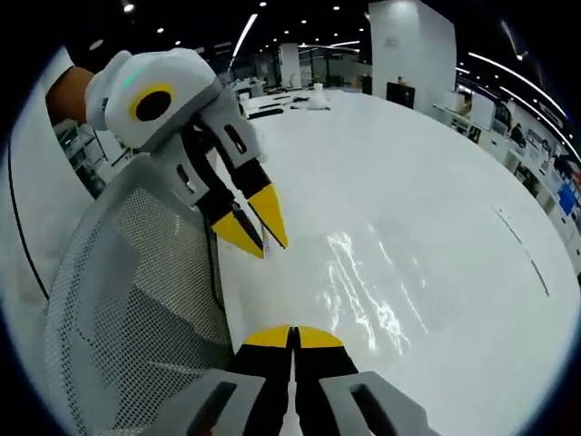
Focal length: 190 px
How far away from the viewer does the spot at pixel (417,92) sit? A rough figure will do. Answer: 1429 millimeters
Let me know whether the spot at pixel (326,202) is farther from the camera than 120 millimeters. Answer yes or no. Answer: yes
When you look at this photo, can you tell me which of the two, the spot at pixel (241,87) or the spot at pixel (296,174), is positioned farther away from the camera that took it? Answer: the spot at pixel (241,87)
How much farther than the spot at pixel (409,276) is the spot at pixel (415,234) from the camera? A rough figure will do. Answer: 41 millimeters
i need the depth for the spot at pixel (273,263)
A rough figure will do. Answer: 230 millimeters
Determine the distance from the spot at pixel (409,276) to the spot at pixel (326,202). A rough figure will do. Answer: 168 millimeters
